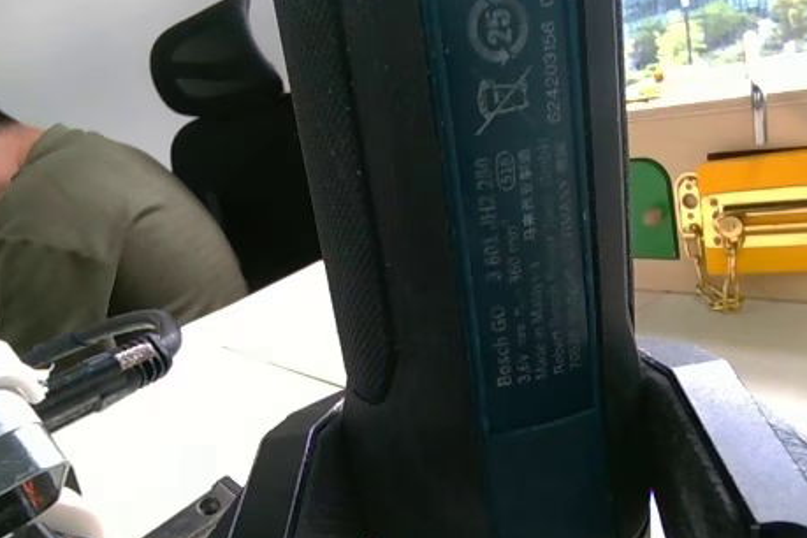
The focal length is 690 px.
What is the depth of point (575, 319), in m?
0.069
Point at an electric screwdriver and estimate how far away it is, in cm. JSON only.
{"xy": [454, 62], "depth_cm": 6.0}
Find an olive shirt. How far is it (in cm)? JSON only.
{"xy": [95, 236], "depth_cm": 86.0}
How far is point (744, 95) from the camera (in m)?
0.278
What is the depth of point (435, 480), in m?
0.074
